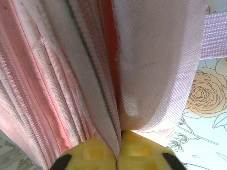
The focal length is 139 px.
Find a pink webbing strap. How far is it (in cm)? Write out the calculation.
Location: (214, 35)
Endpoints: (213, 14), (213, 58)
Size in pixels = 58 - 14 = 44 px
Actual size ≈ 2.8 cm
Depth = focal length · actual size / size in pixels = 139 · 2.8 / 44 = 8.8 cm
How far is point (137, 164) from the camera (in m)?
0.058
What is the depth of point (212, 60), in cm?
9.6
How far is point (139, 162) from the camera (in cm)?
5.8
